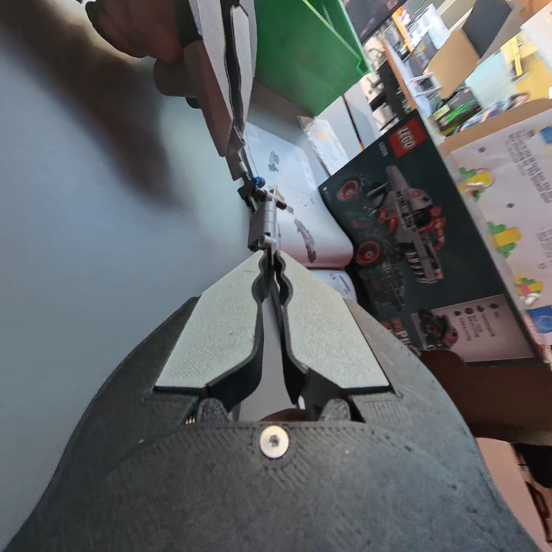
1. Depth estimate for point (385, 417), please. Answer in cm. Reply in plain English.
Close to 5.8 centimetres.
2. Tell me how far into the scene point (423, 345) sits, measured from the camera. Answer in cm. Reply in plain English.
It's 25.8 centimetres away.
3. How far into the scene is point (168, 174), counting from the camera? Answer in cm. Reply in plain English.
About 20.3 centimetres from the camera.
